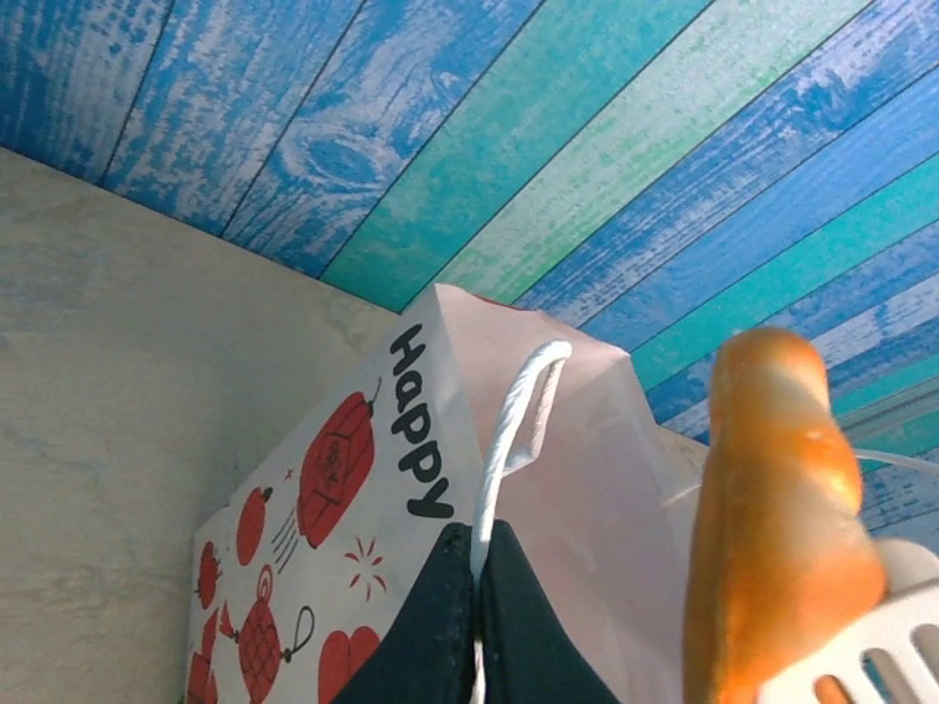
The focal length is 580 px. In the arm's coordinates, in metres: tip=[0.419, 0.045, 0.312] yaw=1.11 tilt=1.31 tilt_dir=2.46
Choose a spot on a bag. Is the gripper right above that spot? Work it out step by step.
Bag: pixel (314, 553)
Spot straight below the gripper: below the image
Gap right in the image: about 0.027 m
Gap up in the image: about 0.053 m
Image right, in the arm's axes = (cos(yaw), sin(yaw)) = (cos(1.11), sin(1.11)) = (0.445, 0.896)
Image up, in the arm's axes = (-sin(yaw), cos(yaw)) = (-0.896, 0.445)
Move = gap right * image right + gap up * image up = 0.027 * (0.445, 0.896) + 0.053 * (-0.896, 0.445) = (-0.035, 0.048) m
Goal = tip + move = (0.419, 0.045) + (-0.035, 0.048) = (0.384, 0.093) m
Distance to move = sqrt((-0.035)^2 + 0.048^2) = 0.059 m
Lined up (within 0.02 m)? 0.059 >= 0.02, so no
